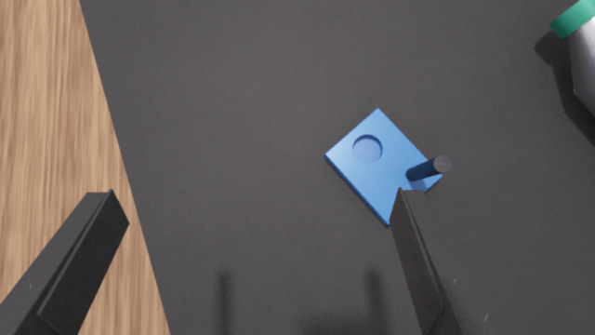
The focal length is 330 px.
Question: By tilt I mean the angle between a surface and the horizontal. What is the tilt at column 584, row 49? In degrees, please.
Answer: 82

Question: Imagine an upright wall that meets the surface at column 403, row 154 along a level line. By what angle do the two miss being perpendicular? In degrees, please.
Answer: 0

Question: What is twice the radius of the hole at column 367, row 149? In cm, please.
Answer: 2.0

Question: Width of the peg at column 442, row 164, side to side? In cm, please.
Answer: 0.9

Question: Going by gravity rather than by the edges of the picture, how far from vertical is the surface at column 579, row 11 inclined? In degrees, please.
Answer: 45

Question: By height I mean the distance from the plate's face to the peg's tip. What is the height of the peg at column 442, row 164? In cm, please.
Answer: 4.9

